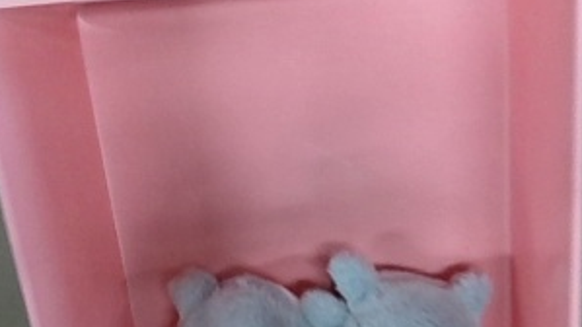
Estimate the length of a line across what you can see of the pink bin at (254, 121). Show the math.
True size ~ 24.2 cm
Edge pixels: (31, 323), (580, 275)
Apparent size = sqrt((580 - 31)**2 + (323 - 275)**2) = 551 px
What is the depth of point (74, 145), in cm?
37.8
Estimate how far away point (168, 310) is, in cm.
44.0
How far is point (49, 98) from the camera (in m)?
0.36
